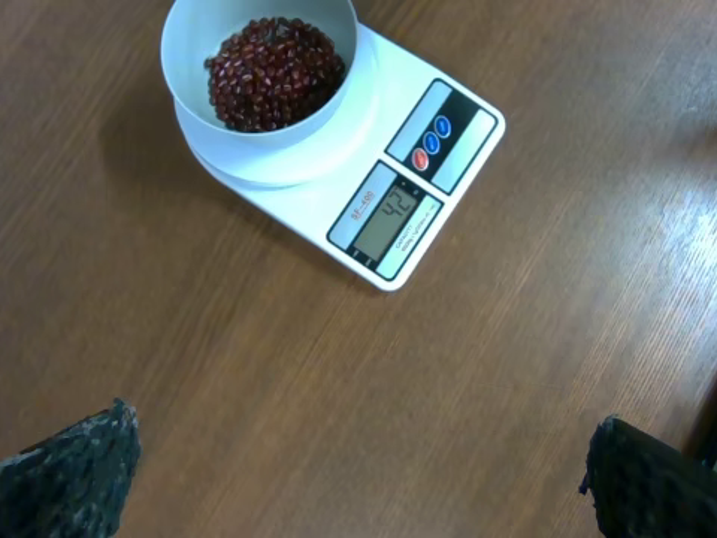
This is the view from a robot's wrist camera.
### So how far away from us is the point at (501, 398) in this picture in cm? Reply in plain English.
From where the picture was taken, the point at (501, 398) is about 33.0 cm away.

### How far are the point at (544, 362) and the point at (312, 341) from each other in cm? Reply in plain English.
Measured point to point, the point at (544, 362) and the point at (312, 341) are 16.2 cm apart.

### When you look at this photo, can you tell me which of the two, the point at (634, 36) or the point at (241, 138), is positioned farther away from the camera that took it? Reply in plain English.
Of the point at (634, 36) and the point at (241, 138), the one farther from the camera is the point at (634, 36).

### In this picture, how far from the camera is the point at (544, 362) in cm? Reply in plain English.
The z-distance from the camera to the point at (544, 362) is 33.2 cm.

